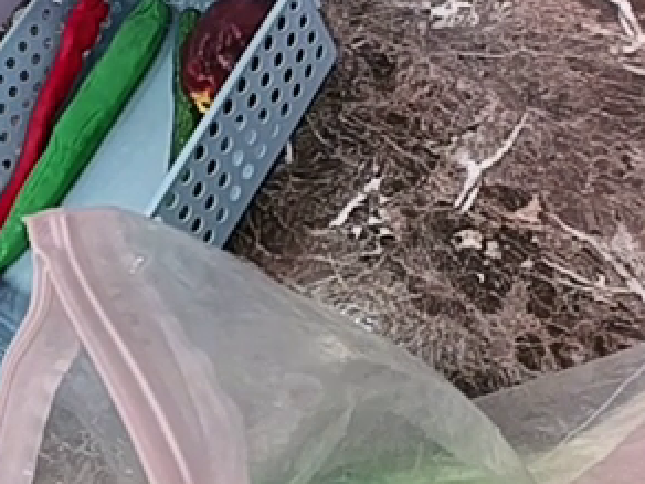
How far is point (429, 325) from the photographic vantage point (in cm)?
38.4

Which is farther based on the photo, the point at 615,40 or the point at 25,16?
the point at 25,16

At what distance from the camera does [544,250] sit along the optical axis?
380mm

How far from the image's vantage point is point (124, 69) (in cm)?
51.6

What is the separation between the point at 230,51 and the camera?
1.392 ft

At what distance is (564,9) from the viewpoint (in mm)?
437

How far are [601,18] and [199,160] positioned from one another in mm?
254

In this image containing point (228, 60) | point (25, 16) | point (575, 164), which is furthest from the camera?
point (25, 16)

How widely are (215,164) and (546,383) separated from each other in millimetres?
208

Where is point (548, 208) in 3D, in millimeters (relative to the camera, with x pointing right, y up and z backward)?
(120, 17, -389)

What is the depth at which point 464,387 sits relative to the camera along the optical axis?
0.364m

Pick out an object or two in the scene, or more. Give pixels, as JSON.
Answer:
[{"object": "zipper", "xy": [166, 447]}]

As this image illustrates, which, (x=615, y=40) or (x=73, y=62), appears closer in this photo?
(x=615, y=40)

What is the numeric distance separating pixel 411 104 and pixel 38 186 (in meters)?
0.256

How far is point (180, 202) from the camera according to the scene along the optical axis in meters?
0.394

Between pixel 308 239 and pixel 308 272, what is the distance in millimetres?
20

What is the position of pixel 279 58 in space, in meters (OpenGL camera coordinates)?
(-0.023, 0.105, -0.428)

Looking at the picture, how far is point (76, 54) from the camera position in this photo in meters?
0.509
